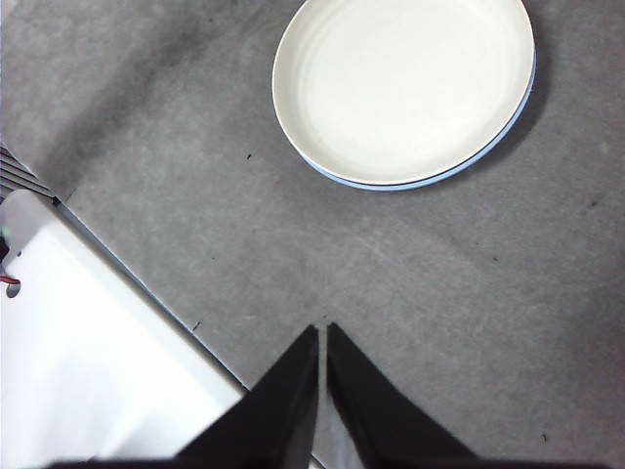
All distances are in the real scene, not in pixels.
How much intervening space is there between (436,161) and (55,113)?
0.446 metres

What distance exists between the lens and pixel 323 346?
33.1 centimetres

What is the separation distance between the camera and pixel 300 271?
0.356 m

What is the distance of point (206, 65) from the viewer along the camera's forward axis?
45.8 cm

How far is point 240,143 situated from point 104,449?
287 millimetres

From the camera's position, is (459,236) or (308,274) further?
(308,274)

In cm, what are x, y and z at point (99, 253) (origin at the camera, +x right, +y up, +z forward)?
(-21.7, -2.0, 43.4)

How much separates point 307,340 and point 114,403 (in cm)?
33.2

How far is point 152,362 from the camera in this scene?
370 millimetres

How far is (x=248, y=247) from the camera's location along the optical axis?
14.89 inches

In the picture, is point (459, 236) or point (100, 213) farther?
point (100, 213)

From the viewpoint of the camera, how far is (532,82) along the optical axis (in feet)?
1.020

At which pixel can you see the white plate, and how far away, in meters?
(403, 89), 0.366 meters

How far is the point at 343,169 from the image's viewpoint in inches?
13.93

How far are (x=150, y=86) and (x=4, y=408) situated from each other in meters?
0.348

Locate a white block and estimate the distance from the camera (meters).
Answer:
(89, 362), 0.392 meters

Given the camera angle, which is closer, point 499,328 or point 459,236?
point 499,328

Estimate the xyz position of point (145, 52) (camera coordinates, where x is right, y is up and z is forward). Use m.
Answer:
(-0.196, 0.203, 0.496)

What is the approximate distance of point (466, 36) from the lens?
35.9 cm
